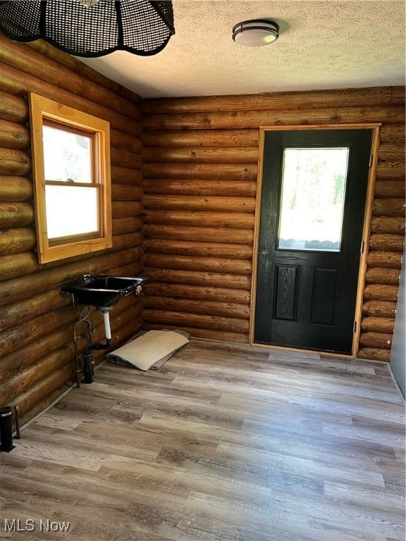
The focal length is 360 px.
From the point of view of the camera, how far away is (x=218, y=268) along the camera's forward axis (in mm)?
4238

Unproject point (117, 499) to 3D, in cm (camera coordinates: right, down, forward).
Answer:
(-48, 127, 202)

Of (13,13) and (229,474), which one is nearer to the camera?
(13,13)

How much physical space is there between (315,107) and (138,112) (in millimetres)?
1896

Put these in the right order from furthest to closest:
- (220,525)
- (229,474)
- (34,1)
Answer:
(229,474) → (220,525) → (34,1)

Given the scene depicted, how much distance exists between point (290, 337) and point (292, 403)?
116 cm

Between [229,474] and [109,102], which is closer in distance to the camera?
[229,474]

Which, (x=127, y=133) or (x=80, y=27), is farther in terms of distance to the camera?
(x=127, y=133)

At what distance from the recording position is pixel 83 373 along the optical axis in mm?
3291

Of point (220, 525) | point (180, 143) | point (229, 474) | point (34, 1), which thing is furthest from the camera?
point (180, 143)

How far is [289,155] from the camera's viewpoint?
383 cm

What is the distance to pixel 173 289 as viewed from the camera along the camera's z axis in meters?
4.43

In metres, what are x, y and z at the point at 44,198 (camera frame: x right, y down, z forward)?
(-1.15, -0.52, 2.63)

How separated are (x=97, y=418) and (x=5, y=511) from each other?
2.88ft

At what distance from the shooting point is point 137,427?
2.65m

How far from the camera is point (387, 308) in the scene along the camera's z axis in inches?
149

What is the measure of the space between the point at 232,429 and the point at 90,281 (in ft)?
5.60

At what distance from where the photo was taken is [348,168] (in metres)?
3.68

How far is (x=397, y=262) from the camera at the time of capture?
3.70 meters

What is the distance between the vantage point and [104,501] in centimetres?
201

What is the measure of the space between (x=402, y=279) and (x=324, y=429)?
1.76 meters

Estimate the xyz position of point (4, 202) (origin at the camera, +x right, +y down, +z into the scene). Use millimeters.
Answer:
(-1276, -437, 2340)

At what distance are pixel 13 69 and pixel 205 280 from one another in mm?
2725
